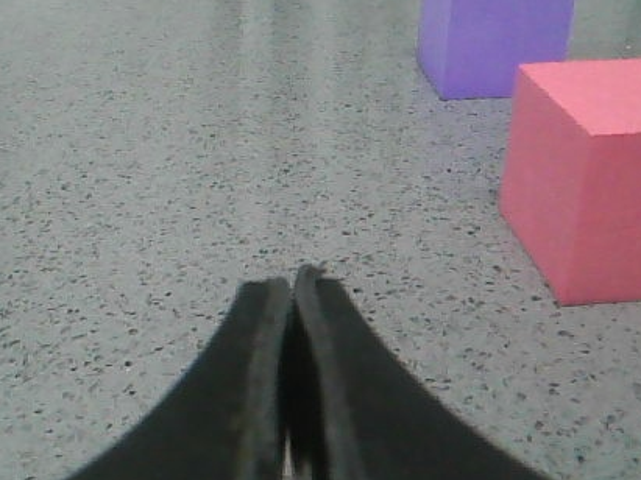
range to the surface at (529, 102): 10.1 in.
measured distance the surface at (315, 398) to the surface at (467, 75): 12.4 in.
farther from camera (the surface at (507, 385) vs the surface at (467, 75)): The surface at (467, 75).
